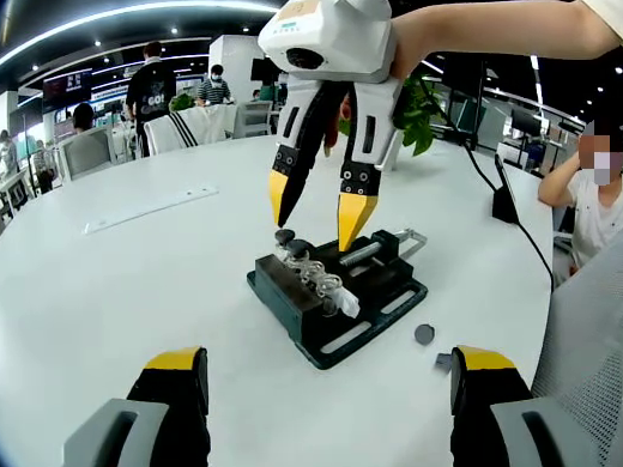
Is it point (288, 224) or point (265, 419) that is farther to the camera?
point (288, 224)

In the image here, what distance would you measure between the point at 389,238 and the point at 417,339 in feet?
0.377

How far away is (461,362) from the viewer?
8.2cm

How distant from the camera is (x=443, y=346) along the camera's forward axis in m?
0.191

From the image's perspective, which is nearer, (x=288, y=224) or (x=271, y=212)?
(x=288, y=224)

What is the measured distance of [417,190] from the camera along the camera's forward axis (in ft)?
1.843

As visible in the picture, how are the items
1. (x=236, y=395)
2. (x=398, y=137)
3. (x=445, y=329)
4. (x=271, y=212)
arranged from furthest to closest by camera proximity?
(x=398, y=137) > (x=271, y=212) > (x=445, y=329) > (x=236, y=395)

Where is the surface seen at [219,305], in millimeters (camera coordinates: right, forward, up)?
(-91, 231, -70)

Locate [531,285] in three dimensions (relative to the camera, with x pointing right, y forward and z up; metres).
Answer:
(0.319, 0.259, -0.073)

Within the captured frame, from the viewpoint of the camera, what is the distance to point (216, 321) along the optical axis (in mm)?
213

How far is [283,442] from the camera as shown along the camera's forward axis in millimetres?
122

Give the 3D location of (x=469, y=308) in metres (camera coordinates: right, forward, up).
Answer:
(0.174, 0.232, -0.082)

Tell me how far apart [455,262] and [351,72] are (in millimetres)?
283

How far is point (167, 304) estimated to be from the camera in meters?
0.224

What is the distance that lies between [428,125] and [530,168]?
184.61 inches

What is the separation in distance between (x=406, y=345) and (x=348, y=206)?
131 millimetres

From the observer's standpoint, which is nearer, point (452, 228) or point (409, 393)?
point (409, 393)

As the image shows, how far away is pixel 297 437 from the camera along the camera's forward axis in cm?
12.6

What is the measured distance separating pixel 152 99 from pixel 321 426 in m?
2.295

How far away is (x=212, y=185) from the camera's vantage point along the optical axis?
528 mm

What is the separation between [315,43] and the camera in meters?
0.104

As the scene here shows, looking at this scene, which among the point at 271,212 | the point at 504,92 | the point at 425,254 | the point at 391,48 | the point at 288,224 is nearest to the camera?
the point at 391,48

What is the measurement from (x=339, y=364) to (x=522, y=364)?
0.186m
